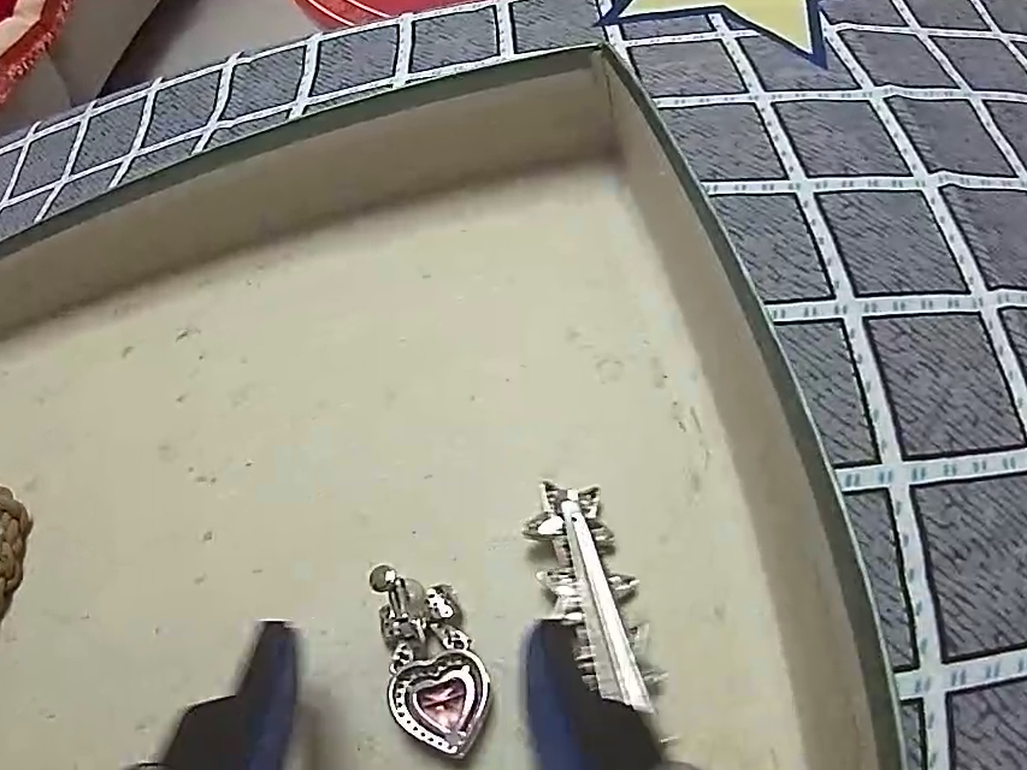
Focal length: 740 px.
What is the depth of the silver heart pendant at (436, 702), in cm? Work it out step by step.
Actual size ≈ 1.9 cm
Edge pixels: (415, 737), (470, 649)
Apparent size = √((470 - 415)² + (737 - 649)²) = 104 px
Distance = focal length × actual size / apparent size = 740 × 1.9 / 104 = 13.5 cm
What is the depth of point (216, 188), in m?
0.192
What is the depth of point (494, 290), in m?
0.175
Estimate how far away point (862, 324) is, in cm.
14.5
